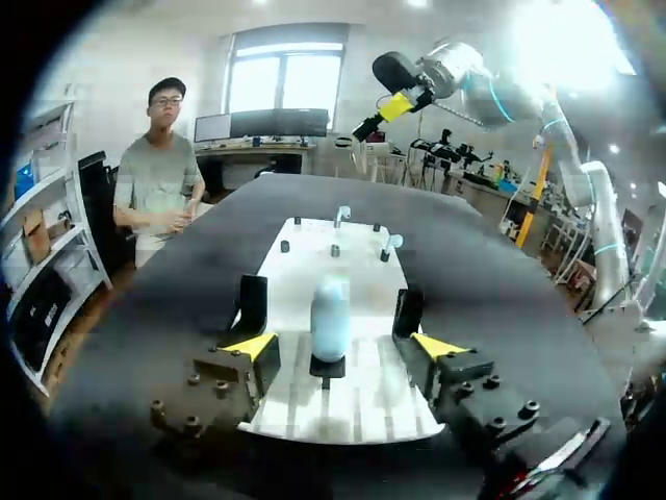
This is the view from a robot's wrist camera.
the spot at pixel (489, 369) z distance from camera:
6cm
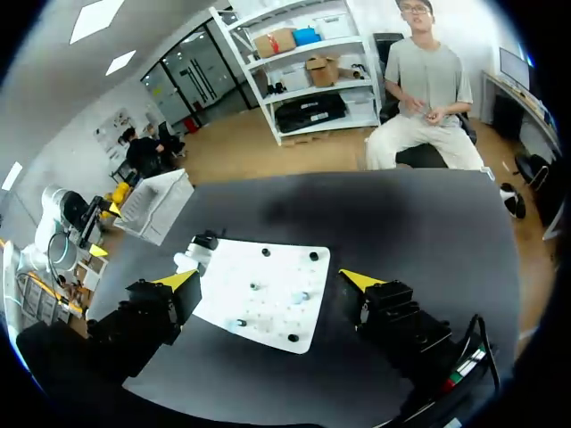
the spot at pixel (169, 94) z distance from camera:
327cm
